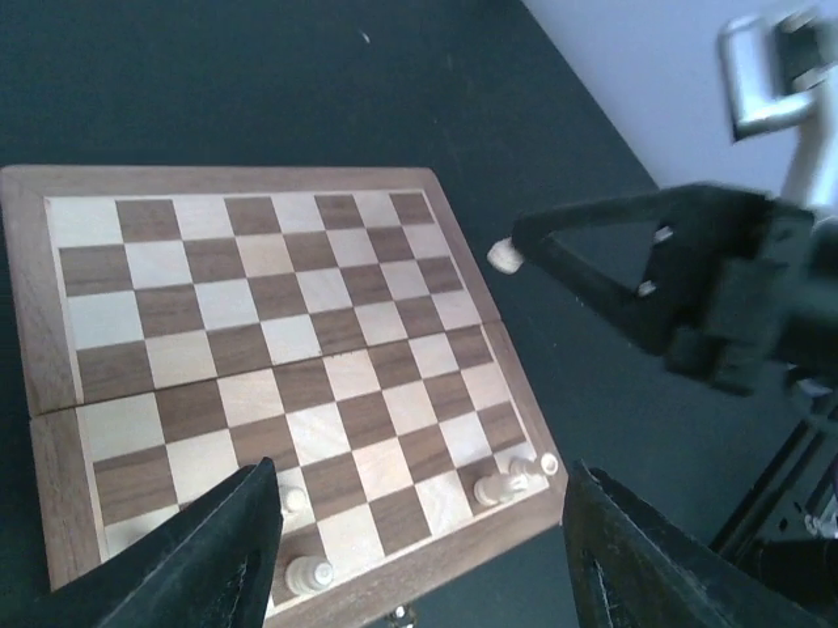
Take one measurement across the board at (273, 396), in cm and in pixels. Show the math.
Real size ~ 29.1 cm
Opposite edges: (30, 399), (530, 393)
Size in the image = sqrt((530 - 30)**2 + (399 - 393)**2) = 500 px
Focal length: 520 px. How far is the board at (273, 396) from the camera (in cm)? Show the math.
Distance = focal length * real size / size in the image = 520 * 29.1 / 500 = 30.3 cm
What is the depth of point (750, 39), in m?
0.174
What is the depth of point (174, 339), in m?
0.274
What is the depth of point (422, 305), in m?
0.359
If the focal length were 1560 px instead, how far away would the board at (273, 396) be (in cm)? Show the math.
Distance = focal length * real size / size in the image = 1560 * 29.1 / 500 = 90.8 cm
